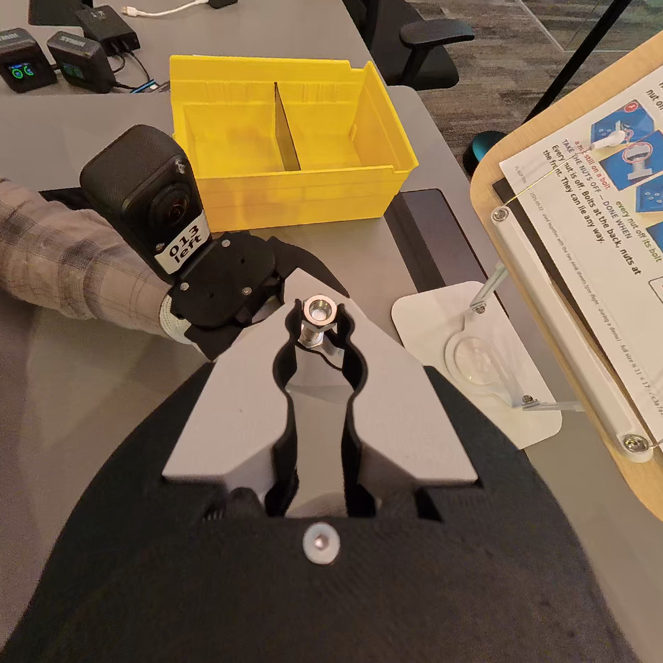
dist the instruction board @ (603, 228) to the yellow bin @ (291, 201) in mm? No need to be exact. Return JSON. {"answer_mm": 314}
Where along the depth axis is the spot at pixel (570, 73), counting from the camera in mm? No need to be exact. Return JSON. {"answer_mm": 1302}
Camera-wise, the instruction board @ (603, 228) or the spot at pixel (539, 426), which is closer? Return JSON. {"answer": "instruction board @ (603, 228)"}
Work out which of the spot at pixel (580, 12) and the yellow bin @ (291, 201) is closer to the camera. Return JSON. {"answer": "yellow bin @ (291, 201)"}
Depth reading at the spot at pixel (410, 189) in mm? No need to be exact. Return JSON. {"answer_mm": 514}
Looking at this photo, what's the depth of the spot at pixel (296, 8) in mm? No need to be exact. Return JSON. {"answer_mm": 747}
